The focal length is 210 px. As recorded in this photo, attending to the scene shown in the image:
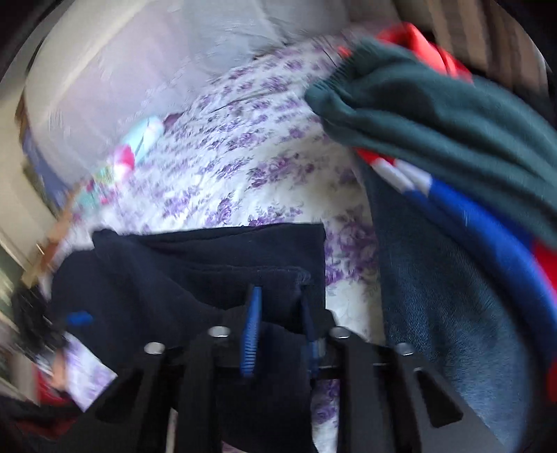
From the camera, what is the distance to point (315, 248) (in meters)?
0.15

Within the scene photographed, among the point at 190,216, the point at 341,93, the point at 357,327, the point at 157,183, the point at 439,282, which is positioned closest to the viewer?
the point at 439,282

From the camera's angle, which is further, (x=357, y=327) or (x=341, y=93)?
(x=341, y=93)

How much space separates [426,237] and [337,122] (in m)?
0.11

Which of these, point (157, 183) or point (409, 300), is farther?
point (157, 183)

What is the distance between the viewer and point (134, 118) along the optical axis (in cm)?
69.0

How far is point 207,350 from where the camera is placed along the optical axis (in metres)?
0.07

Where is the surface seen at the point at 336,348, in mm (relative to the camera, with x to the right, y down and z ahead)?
(21, 42, 71)

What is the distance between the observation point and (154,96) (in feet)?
2.08

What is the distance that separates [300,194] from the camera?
20.6 cm

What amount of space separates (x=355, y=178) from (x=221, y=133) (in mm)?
370

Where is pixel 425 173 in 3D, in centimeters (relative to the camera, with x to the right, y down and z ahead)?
(8.1, -3.5, 9.5)

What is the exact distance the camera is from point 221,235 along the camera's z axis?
192mm

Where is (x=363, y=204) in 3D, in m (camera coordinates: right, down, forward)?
(0.071, -0.028, 0.170)

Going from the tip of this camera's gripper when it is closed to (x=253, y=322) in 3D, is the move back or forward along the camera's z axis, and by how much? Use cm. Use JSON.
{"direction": "back", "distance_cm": 4.3}

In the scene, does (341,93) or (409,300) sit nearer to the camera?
(409,300)

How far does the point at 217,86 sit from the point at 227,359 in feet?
2.49

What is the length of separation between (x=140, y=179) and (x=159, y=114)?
439 mm

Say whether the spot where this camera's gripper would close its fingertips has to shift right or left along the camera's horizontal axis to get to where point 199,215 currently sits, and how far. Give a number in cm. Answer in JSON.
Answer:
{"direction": "left", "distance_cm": 10.0}

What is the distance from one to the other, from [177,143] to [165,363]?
26.97 inches

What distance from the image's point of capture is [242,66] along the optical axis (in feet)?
1.73

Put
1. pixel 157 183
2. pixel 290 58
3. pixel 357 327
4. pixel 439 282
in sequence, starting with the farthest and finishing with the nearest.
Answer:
pixel 290 58 → pixel 157 183 → pixel 357 327 → pixel 439 282

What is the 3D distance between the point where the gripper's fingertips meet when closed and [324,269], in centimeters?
3.5

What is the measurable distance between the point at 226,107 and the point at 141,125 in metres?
0.41

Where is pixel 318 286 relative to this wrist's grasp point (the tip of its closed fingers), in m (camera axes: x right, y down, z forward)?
(0.024, -0.004, 0.006)

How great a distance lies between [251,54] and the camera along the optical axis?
517 millimetres

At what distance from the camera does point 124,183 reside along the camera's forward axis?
0.56 metres
